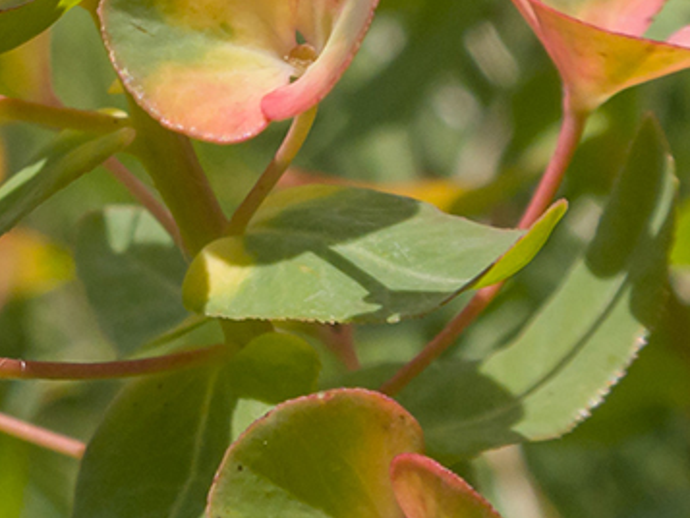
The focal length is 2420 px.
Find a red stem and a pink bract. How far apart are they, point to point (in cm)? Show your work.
Red stem: at (526, 219), depth ≈ 11.1 cm
Pink bract: at (602, 18), depth ≈ 10.9 cm
Difference in the image plane ≈ 1.0 cm
Depth difference = 11.1 - 10.9 = 0.2 cm
Straight-line distance = √(difference in the image plane² + depth difference²) = √(1.0² + 0.2²) = 1.0 cm
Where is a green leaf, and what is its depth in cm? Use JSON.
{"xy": [354, 256], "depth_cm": 10.3}
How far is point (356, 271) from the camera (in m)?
0.10
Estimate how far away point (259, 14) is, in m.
0.10
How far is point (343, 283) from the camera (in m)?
0.10
